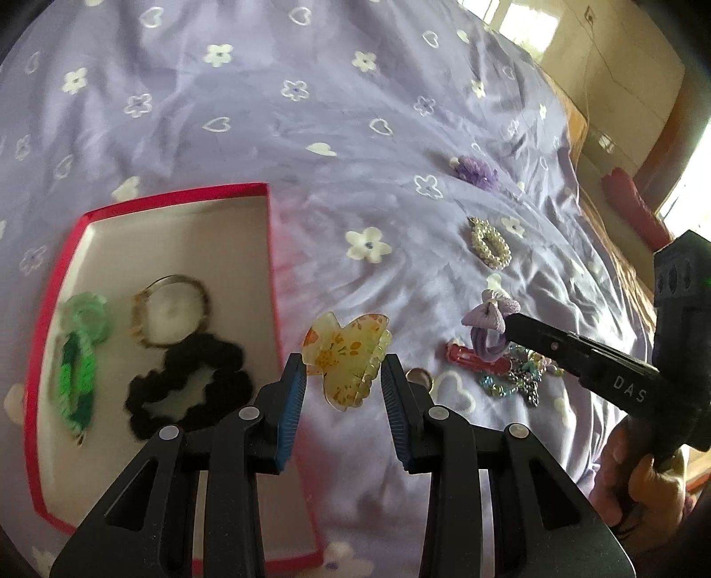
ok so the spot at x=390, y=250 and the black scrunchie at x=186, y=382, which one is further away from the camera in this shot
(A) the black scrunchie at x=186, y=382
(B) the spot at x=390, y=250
B
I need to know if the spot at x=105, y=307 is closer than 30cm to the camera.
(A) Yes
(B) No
A
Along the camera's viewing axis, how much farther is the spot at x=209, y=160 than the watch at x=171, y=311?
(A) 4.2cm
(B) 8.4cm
B
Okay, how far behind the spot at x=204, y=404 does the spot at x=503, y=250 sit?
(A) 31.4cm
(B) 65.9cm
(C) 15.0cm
C
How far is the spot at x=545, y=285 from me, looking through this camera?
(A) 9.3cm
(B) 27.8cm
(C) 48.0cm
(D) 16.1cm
B
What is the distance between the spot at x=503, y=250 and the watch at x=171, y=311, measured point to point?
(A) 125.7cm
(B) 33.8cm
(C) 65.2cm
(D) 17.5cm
B
